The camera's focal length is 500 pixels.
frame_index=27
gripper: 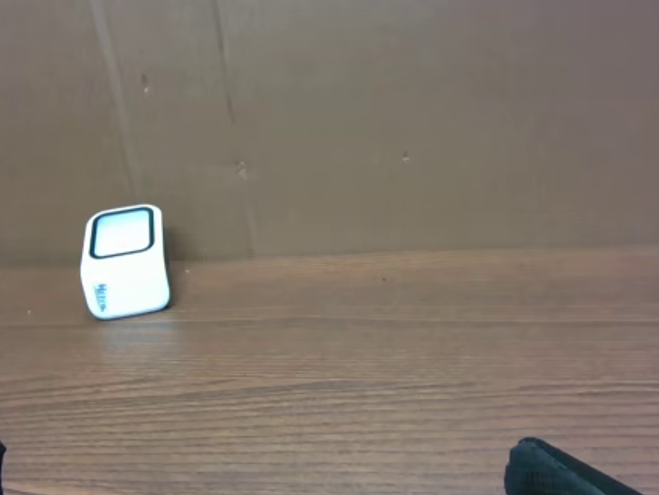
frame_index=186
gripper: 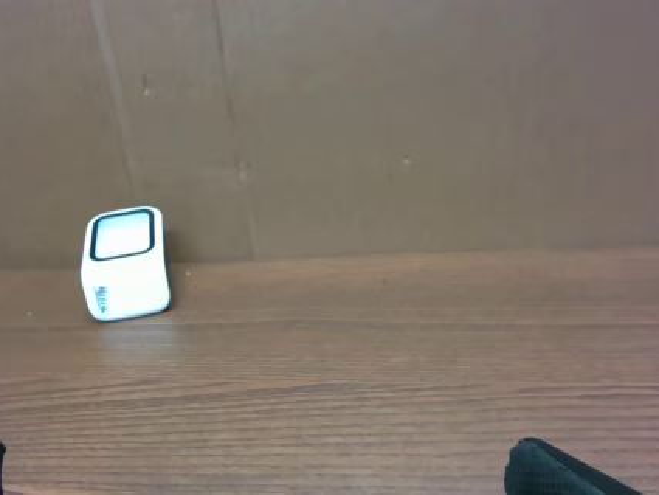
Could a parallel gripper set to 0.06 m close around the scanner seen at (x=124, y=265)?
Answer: no
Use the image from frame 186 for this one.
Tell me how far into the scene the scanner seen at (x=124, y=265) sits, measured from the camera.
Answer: It's roughly 0.536 m from the lens.
